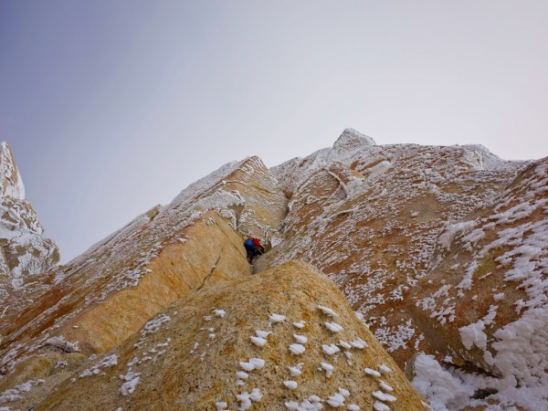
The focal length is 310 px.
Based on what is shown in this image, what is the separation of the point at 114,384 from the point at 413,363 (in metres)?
6.41

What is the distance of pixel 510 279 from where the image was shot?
19.8 feet

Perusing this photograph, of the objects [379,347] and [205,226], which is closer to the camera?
[379,347]

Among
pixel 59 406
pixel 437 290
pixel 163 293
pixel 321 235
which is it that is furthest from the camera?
pixel 321 235

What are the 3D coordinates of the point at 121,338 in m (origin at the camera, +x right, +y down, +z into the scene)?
(-6.30, 5.47, 12.80)

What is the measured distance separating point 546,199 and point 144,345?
9.40 meters

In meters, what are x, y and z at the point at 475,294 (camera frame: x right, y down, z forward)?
(4.13, 1.83, 6.38)

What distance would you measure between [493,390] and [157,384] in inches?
229

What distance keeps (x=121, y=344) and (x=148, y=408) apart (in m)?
3.00

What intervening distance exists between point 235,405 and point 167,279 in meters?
12.9

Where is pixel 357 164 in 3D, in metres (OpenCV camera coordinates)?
(10.12, -4.92, 37.66)

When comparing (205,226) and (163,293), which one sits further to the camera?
(205,226)

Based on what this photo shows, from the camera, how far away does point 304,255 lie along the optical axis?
19156 mm

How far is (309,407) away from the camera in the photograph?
446 cm

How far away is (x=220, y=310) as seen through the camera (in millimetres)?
6426

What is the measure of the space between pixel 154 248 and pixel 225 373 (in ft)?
49.0

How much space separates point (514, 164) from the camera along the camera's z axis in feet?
65.1

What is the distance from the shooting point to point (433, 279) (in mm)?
7781

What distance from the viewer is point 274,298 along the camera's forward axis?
611 centimetres

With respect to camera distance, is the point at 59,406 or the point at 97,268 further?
the point at 97,268

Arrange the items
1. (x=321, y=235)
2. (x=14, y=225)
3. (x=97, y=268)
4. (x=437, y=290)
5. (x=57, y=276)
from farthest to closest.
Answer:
(x=14, y=225) > (x=57, y=276) > (x=97, y=268) > (x=321, y=235) > (x=437, y=290)

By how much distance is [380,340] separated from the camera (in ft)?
32.5

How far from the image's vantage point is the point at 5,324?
20.7 meters
